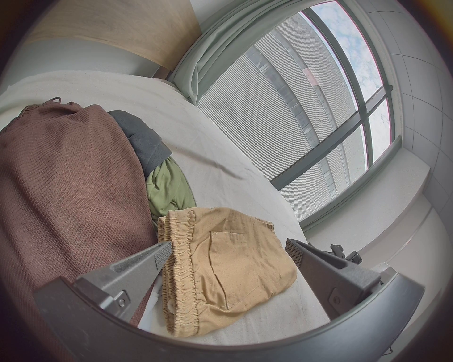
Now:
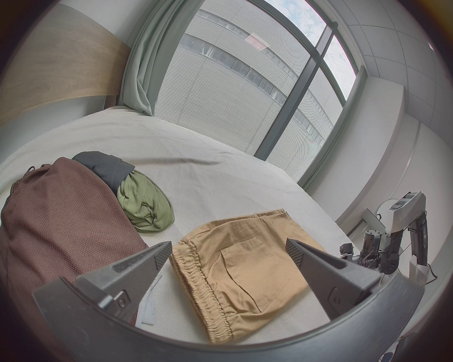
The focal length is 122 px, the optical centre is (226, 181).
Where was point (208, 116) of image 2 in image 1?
[245, 128]
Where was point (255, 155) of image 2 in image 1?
[271, 181]
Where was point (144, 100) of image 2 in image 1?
[194, 88]
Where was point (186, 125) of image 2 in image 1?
[222, 128]
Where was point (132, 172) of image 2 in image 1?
[169, 159]
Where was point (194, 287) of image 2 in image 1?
moved
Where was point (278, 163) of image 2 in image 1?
[286, 196]
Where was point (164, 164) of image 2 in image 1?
[197, 161]
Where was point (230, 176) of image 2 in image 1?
[250, 197]
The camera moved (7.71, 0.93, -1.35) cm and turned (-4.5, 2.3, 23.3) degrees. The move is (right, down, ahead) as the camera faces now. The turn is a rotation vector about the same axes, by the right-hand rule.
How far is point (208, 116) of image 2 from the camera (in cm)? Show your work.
Same point in image 1: (245, 128)
Lens distortion: too large to triangulate
Estimated depth ≈ 106.6 cm
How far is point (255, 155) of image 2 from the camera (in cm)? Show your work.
Same point in image 1: (271, 181)
Lens distortion: small
With the camera's turn undone = (271, 181) rotated by (4.5, -2.3, -23.3) degrees = (260, 155)
Parallax in x = 260 − 255 = 5 px, too small to triangulate
Estimated depth ≈ 153.0 cm
